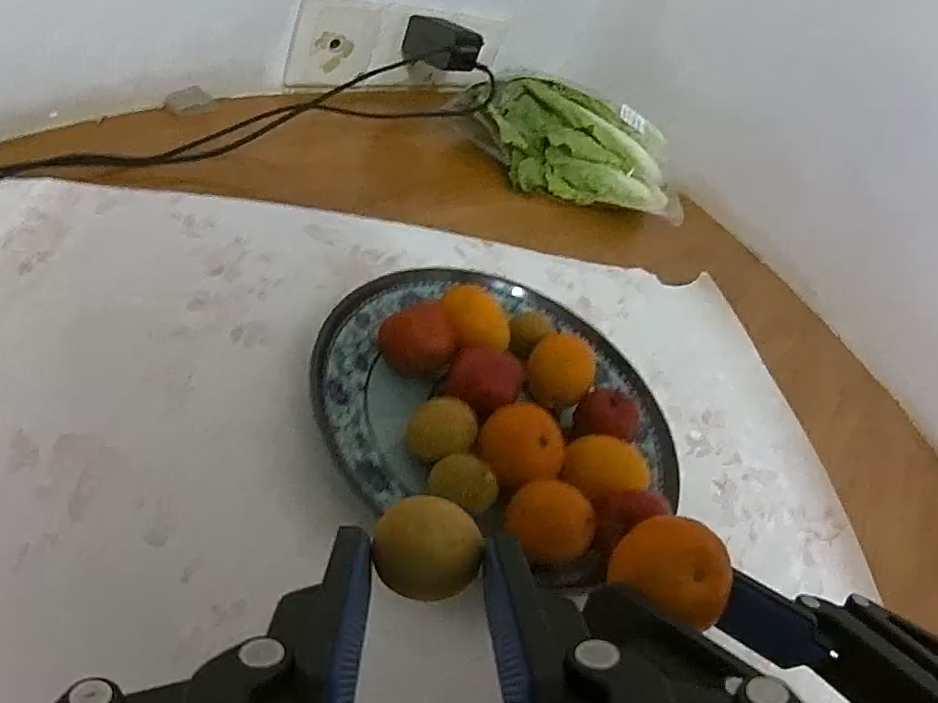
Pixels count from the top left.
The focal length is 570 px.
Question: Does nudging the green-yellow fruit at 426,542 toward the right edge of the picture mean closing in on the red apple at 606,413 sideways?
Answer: yes

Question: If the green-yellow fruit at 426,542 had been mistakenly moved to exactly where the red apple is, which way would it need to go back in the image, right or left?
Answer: left

